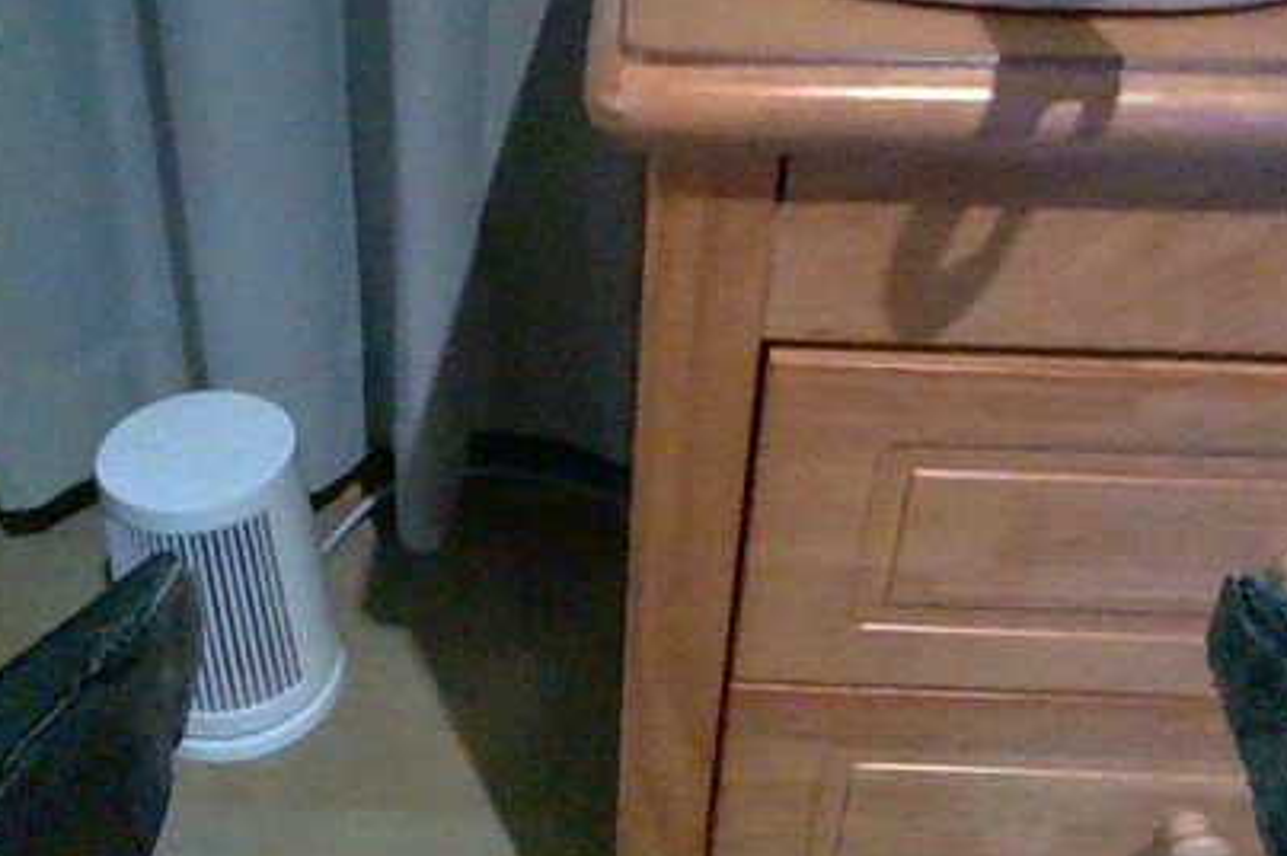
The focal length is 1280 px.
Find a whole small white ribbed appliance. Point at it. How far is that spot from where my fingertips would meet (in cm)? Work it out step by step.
Where the fingertips would meet: pixel (701, 613), depth: about 10.2 cm
Whole small white ribbed appliance: pixel (225, 576), depth: about 71.7 cm
Ahead = object depth - fingertip depth = 71.7 - 10.2 = 61.5 cm
Right of the fingertips: about -21.4 cm
Down from the fingertips: about 10.9 cm
Total distance = sqrt(ahead^2 + right^2 + down^2) = sqrt(61.5^2 + (-21.4)^2 + 10.9^2) = 66.0 cm
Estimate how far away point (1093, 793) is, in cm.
49.8
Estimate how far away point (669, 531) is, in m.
0.421
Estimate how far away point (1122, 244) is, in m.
0.359
